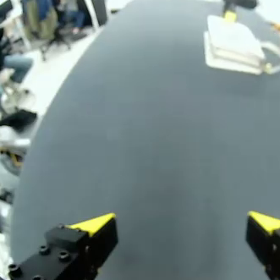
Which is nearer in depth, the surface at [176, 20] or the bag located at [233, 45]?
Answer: That would be the bag located at [233, 45].
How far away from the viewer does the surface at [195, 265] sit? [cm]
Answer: The surface at [195, 265] sits about 17.4 centimetres away.
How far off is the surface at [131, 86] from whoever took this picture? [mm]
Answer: Maybe 348 millimetres.
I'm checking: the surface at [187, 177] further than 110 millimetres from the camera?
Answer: Yes.
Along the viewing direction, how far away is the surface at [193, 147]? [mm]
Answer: Its depth is about 260 millimetres.
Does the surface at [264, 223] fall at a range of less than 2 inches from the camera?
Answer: No.
